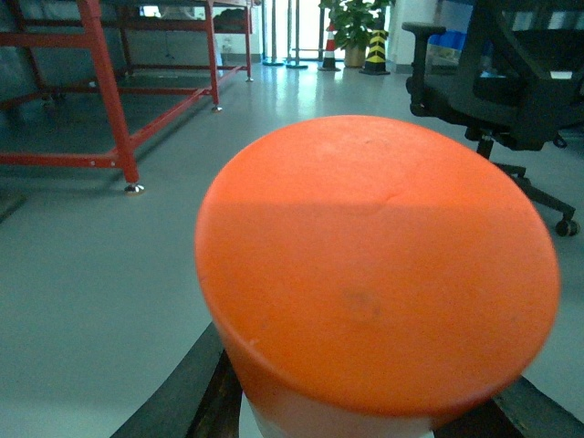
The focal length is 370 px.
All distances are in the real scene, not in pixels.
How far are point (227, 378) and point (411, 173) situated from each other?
0.055 metres

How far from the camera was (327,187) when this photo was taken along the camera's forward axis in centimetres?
7.2

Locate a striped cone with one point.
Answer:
[376, 49]

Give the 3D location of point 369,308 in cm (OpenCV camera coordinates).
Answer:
(1.2, 1.3, 6.0)

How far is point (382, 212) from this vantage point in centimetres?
7.0

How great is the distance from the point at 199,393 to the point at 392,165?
0.056 m

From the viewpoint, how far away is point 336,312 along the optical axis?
2.37 inches

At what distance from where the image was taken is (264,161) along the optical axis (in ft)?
0.241

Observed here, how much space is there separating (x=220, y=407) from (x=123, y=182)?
1663 mm

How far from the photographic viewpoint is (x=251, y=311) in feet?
0.200

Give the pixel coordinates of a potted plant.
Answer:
(351, 23)

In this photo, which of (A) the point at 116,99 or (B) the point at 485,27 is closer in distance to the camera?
(B) the point at 485,27

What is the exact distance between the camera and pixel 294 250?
67 mm

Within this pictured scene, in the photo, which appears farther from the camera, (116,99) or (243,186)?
(116,99)

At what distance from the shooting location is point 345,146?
7.3cm

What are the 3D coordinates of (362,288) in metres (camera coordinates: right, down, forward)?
(0.011, 0.010, 0.063)

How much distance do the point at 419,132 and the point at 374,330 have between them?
0.134 feet

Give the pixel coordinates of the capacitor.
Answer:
(374, 265)

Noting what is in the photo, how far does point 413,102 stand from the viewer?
1.282 meters

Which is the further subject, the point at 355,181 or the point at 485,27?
the point at 485,27
